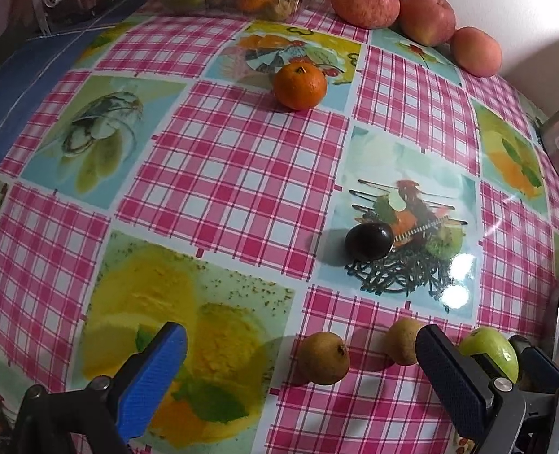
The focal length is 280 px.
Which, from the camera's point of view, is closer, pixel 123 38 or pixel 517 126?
pixel 123 38

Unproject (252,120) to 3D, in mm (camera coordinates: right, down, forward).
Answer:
(-19, -74, 181)

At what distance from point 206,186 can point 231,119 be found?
55 millimetres

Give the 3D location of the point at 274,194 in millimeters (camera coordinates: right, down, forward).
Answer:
(-3, -20, 163)

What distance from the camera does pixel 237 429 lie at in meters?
0.115

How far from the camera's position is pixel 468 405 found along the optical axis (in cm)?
5.5

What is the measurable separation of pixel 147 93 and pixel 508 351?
1.015 feet

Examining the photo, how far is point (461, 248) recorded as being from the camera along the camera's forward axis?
6.43 inches

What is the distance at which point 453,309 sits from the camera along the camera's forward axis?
0.148 m

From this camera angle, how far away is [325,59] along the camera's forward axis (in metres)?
0.211

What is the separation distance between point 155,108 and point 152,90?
23 mm

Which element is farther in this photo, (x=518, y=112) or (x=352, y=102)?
(x=518, y=112)

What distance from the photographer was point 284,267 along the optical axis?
0.149 meters

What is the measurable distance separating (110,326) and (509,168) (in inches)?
13.82

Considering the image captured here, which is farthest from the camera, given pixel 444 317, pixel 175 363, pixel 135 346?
pixel 444 317

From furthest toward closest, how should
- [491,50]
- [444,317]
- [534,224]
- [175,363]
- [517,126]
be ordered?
[517,126] → [491,50] → [534,224] → [444,317] → [175,363]

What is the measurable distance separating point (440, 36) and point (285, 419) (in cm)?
40.3

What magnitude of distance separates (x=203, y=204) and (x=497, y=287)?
0.217 meters

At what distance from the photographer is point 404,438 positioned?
0.117 meters

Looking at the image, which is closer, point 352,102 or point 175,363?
point 175,363

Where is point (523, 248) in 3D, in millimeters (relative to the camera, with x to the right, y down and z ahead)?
(214, 15, 171)

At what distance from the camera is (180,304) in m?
0.136

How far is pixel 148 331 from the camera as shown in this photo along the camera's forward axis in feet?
0.423
